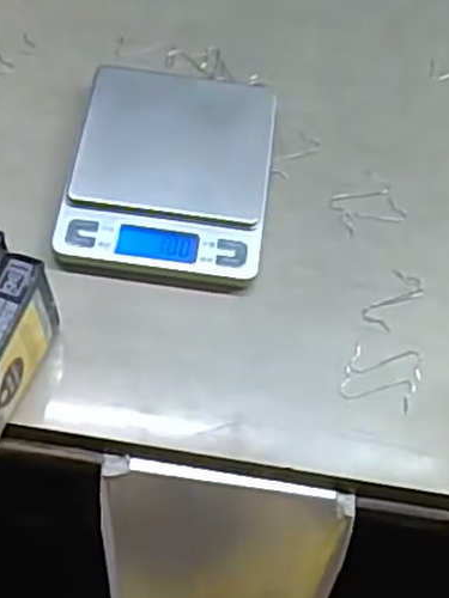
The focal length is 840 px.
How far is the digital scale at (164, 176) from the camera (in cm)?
44.4
